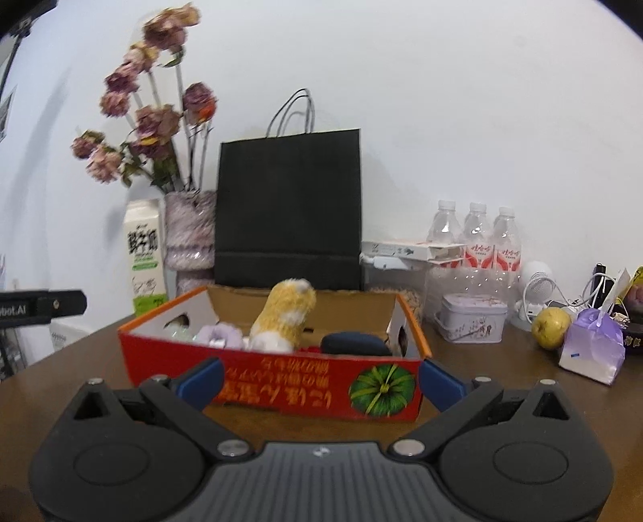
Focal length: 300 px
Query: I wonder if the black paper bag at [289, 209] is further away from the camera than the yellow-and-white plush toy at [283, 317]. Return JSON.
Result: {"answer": true}
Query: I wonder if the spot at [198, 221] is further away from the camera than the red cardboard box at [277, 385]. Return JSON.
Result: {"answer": true}
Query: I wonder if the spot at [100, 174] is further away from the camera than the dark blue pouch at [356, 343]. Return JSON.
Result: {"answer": true}
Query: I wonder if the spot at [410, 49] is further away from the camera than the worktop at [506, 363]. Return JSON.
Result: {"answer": true}
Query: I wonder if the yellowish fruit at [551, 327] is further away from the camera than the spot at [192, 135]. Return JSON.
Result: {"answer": false}
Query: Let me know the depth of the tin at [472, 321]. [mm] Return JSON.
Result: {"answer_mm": 416}
